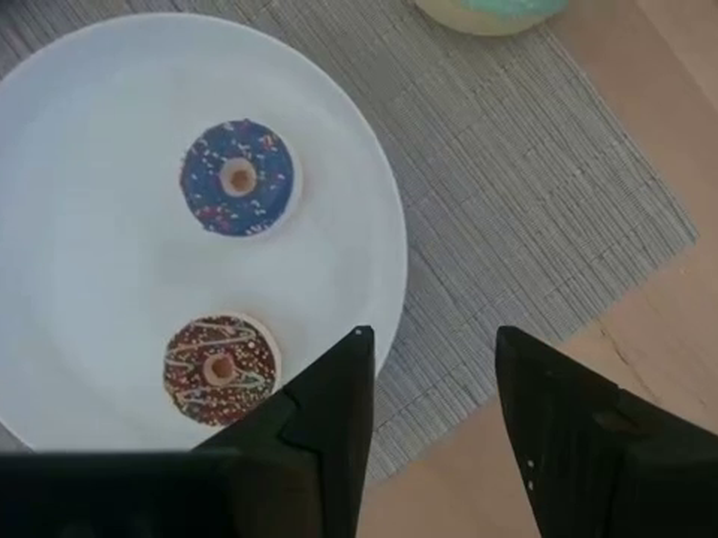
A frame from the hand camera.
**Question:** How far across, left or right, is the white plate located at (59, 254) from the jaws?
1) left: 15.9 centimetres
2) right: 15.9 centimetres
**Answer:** 1) left: 15.9 centimetres

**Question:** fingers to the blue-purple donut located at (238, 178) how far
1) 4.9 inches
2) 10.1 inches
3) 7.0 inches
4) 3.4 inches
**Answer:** 1) 4.9 inches

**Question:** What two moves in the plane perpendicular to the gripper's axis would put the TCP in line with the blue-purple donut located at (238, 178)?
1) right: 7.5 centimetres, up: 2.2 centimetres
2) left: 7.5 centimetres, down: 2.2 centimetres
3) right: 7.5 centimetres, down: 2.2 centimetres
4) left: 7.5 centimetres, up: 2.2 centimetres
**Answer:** 4) left: 7.5 centimetres, up: 2.2 centimetres

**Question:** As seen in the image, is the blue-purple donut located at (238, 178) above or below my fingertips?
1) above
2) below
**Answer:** 1) above

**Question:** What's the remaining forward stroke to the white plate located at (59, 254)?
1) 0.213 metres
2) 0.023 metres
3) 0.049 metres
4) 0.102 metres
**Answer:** 4) 0.102 metres

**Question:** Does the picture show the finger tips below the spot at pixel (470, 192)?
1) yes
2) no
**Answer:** 1) yes

